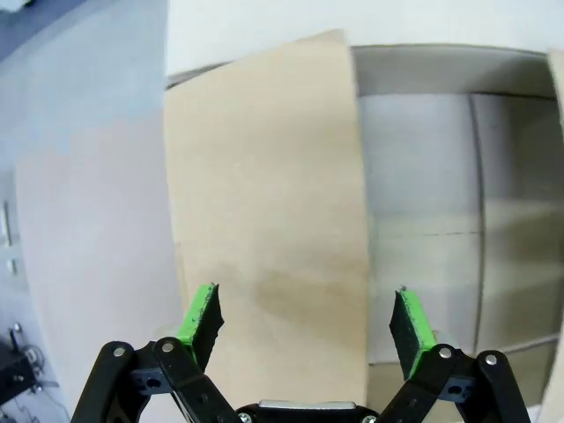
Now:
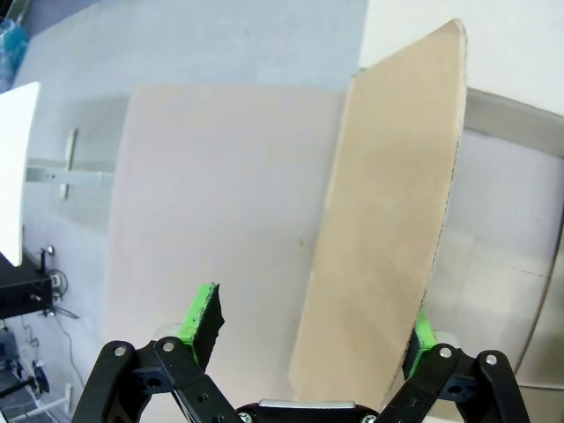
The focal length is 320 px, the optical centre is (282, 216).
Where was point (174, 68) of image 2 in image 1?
[77, 113]
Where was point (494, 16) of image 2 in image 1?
out of view
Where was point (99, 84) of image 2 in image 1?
[14, 149]
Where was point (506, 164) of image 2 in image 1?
[391, 120]
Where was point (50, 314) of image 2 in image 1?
[38, 389]
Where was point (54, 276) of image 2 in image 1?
[28, 351]
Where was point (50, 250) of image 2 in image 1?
[17, 328]
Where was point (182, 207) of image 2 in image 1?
[83, 264]
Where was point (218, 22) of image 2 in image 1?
[109, 55]
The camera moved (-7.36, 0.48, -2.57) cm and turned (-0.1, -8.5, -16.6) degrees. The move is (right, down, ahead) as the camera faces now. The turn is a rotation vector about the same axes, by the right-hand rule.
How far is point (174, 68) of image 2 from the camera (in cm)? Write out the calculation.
Match in image 1: (77, 113)
Lens distortion: too large to triangulate
Estimated depth ≈ 141.6 cm
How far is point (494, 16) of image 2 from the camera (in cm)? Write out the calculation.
Match in image 1: out of view, so can't triangulate
Estimated depth ≈ 16.3 cm
